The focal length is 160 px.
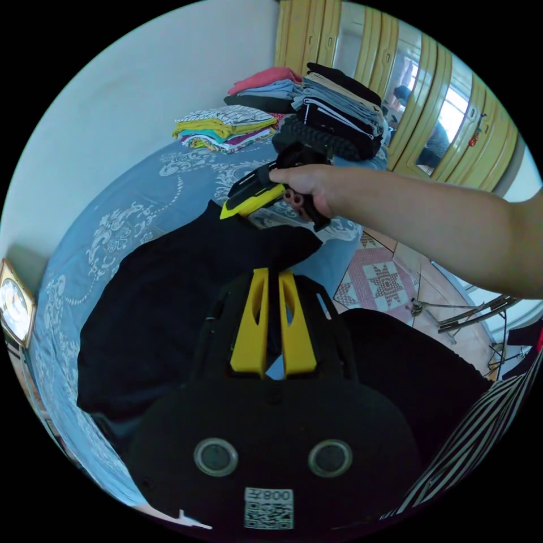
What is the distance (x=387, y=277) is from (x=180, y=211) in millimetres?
1101

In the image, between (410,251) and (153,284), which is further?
(410,251)

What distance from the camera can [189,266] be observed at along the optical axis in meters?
0.251

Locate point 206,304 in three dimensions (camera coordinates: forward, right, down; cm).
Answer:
(22.9, -10.4, 4.4)

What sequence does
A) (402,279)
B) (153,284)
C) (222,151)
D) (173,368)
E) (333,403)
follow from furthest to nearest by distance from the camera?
(402,279) > (222,151) > (153,284) > (173,368) > (333,403)

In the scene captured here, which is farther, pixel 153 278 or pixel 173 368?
pixel 153 278

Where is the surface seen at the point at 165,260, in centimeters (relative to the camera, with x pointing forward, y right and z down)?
(25.4, -20.3, -2.8)

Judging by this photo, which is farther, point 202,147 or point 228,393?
point 202,147

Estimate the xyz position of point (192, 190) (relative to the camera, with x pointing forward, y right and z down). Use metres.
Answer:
(0.355, -0.221, -0.228)

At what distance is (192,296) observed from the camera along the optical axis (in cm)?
23.2

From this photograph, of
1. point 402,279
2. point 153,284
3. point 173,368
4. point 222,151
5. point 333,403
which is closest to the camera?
point 333,403

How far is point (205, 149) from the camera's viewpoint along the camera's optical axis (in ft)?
1.564

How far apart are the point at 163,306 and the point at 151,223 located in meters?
0.228

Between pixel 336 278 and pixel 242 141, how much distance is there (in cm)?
58.6

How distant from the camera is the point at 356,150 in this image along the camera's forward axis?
43.7 centimetres

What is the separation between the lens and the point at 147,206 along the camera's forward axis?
1.087 feet

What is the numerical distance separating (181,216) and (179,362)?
301 millimetres

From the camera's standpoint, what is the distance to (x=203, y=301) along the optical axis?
231 mm

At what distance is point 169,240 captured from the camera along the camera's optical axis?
0.899 feet

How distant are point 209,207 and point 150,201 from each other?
0.757 feet

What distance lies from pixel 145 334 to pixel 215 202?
0.289 metres

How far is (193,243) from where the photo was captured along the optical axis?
27.0cm

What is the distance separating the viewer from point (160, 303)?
0.221 metres
